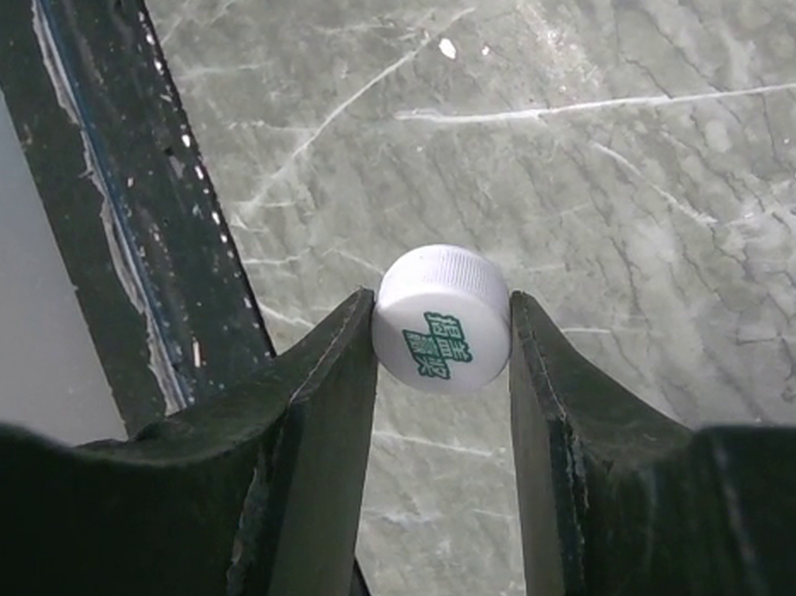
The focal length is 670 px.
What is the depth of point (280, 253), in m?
0.290
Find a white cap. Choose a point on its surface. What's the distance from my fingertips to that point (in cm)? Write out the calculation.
Where the fingertips would meet: at (442, 309), depth ~ 14.9 cm
White cap: at (441, 323), depth ~ 13.4 cm
Forward = object depth - fingertip depth = 13.4 - 14.9 = -1.5 cm
Right of the fingertips ~ 0.0 cm
Down from the fingertips ~ 0.1 cm
Straight-line distance = sqrt(forward**2 + right**2 + down**2) = sqrt((-1.5)**2 + 0.0**2 + 0.1**2) = 1.5 cm
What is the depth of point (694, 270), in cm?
21.1
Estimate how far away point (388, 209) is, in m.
0.262
